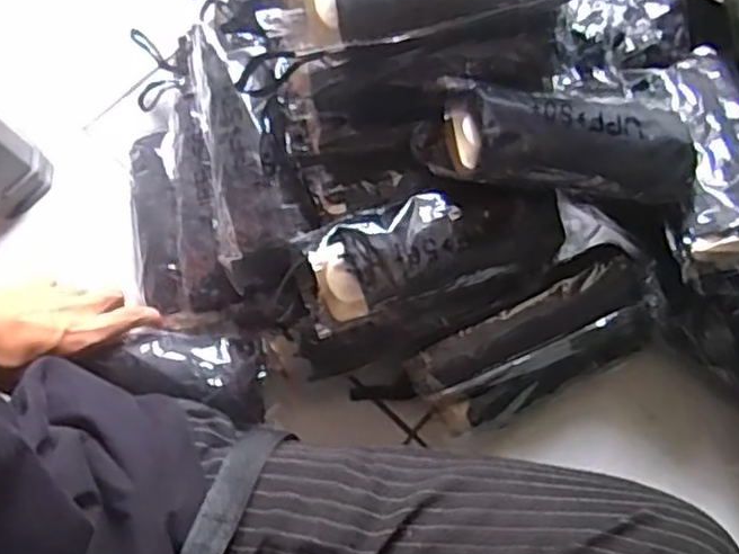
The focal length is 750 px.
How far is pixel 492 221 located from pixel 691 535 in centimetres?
22.5

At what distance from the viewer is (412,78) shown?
19.07 inches

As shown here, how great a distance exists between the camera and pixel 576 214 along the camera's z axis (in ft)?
1.821

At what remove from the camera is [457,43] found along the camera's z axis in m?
0.470

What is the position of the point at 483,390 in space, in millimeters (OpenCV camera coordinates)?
(85, 84, 555)

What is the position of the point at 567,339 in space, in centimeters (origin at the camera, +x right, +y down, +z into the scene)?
(14.4, 4.6, 54.3)

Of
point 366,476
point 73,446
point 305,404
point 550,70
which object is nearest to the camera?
point 73,446

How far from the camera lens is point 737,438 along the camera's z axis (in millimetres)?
596

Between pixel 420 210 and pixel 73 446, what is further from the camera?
pixel 420 210

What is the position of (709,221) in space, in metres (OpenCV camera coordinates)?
(0.226, -0.037, 0.499)

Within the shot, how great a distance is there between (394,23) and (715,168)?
24.6cm

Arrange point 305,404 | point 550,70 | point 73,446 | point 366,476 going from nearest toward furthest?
point 73,446 < point 366,476 < point 550,70 < point 305,404

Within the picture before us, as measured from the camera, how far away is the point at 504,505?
43.9 centimetres

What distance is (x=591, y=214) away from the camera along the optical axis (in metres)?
0.566

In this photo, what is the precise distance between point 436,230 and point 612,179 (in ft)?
0.391

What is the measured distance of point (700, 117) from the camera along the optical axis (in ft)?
1.774

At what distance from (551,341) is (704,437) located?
0.158 m

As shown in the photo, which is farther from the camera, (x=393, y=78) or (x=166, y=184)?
(x=166, y=184)

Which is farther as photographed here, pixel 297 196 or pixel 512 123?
pixel 297 196

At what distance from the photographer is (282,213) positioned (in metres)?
0.517

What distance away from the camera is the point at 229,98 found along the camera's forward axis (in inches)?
21.43

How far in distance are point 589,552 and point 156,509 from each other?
0.244 metres

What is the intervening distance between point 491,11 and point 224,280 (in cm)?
26.2
